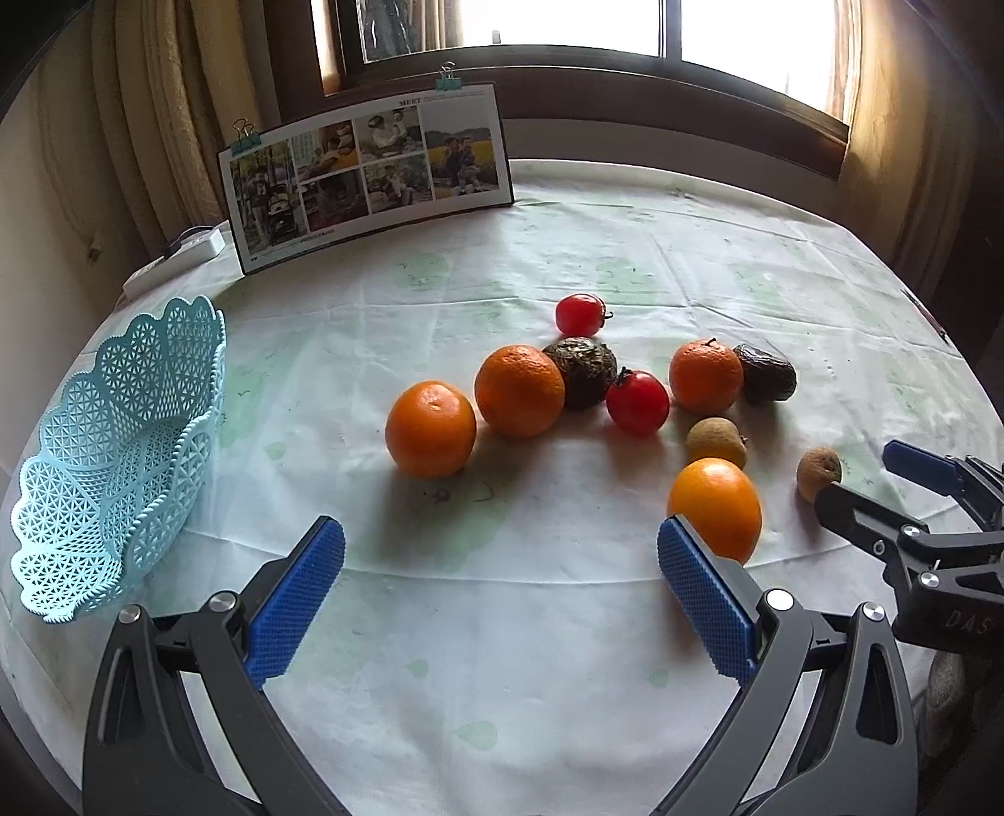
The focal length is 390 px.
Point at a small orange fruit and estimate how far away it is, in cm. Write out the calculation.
Pixel: (430, 429)
Edges: (415, 476), (446, 383)
Size in pixels = √((446 − 415)² + (476 − 383)²) = 98 px
Actual size ≈ 3.9 cm
Depth = focal length × actual size ÷ size in pixels = 390 × 3.9 ÷ 98 = 15.5 cm
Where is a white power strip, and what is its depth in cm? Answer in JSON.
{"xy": [204, 247], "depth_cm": 36.7}
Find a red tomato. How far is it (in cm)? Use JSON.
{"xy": [635, 398], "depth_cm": 15.8}
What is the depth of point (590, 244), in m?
0.297
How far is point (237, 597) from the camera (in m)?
0.063
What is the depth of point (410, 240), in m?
0.319
